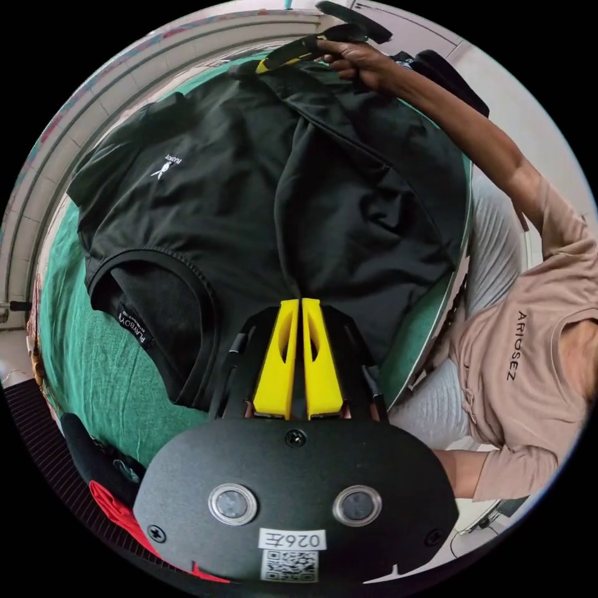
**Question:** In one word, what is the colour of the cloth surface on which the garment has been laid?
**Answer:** Green

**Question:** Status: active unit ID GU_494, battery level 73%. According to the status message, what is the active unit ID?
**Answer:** GU_494

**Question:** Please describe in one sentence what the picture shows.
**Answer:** A wide-angle view shows a gripper with yellow jaws in front of a black garment spread on a covered surface, while a seated person in a light brown shirt holds another yellow and black tool at the far side.

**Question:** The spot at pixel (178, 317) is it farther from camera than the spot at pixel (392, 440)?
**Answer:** Yes.

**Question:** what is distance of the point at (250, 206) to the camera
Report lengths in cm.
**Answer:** 18.1 cm.

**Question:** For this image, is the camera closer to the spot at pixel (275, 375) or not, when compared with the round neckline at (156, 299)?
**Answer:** Yes.

